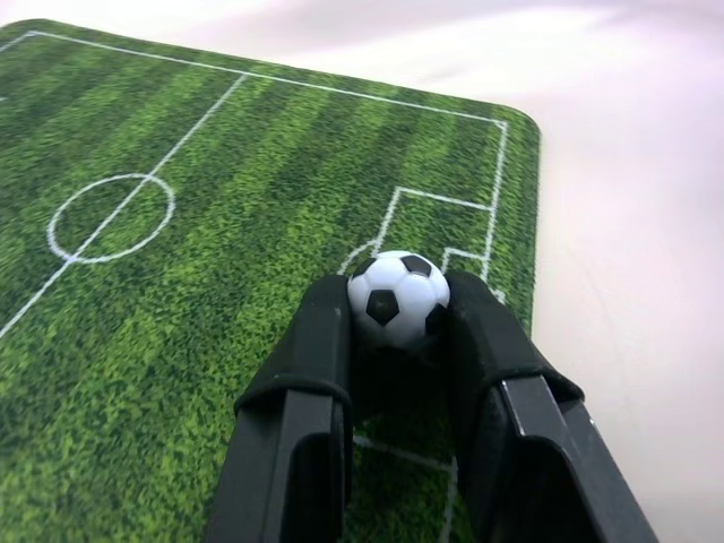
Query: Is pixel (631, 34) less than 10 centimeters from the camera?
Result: No
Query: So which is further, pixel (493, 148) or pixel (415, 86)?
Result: Farther: pixel (415, 86)
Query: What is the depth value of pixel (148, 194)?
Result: It's roughly 13.6 centimeters from the lens.
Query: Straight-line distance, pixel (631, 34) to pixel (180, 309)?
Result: About 24.8 centimeters apart.
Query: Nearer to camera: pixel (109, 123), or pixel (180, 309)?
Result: Pixel (180, 309).
